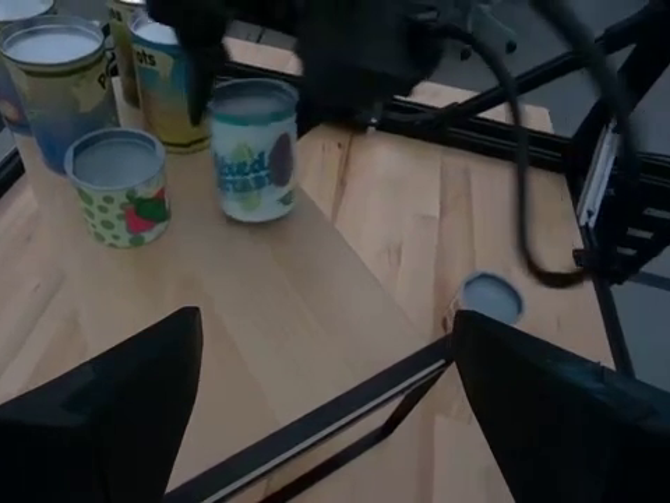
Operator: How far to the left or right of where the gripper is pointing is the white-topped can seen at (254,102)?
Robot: left by 0.039 m
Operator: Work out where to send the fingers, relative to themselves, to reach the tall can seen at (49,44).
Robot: left by 0.178 m; up by 0.087 m; forward by 0.236 m
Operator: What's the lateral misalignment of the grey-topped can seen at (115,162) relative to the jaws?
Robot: left by 0.133 m
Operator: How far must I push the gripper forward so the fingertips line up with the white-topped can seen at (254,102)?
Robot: 0.228 m
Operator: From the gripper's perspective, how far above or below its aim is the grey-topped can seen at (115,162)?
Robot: up by 0.011 m
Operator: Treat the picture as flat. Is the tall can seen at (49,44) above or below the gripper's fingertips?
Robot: above
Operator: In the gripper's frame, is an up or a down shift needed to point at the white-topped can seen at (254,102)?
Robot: up
